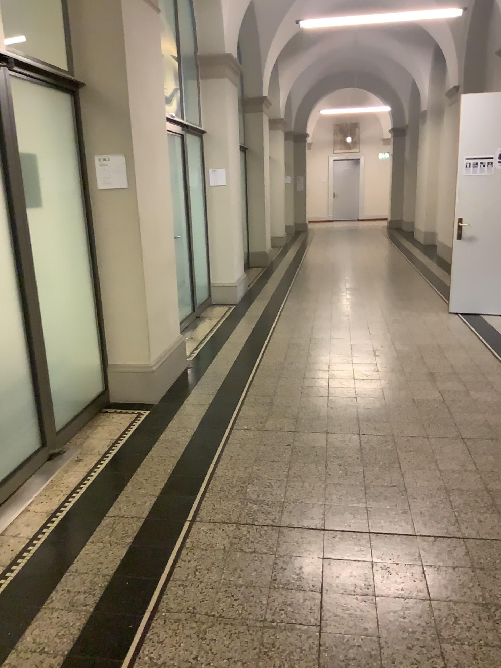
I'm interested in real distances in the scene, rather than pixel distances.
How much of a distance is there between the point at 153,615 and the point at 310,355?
3.16 metres

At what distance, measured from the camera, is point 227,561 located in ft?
7.57

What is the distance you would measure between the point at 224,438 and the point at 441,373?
6.52 feet

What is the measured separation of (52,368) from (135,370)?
812 millimetres

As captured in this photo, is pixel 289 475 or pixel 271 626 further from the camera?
pixel 289 475

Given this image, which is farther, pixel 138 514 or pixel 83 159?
pixel 83 159

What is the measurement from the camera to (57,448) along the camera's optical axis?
10.8 feet

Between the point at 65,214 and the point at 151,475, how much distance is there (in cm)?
169

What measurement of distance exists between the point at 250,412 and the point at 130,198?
1682 millimetres

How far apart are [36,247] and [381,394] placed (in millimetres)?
2524

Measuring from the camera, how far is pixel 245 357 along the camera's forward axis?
4.94 meters

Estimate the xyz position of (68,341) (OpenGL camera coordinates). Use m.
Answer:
(-1.16, -0.10, -3.55)

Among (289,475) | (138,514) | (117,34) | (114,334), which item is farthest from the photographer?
(114,334)

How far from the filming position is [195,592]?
84.0 inches

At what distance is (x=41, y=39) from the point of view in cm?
361

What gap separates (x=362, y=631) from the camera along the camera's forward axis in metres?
1.92

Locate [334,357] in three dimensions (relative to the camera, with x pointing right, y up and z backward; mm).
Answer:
(741, -270, -4855)

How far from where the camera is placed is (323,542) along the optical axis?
2.40 meters

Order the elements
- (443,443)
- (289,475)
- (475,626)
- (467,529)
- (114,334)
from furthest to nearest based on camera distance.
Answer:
(114,334), (443,443), (289,475), (467,529), (475,626)

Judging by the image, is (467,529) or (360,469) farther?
(360,469)

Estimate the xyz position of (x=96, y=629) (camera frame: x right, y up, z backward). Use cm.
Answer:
(-54, -107, -197)

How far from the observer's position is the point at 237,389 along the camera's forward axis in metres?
4.25

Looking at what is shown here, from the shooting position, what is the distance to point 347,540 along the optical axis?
2.41 m
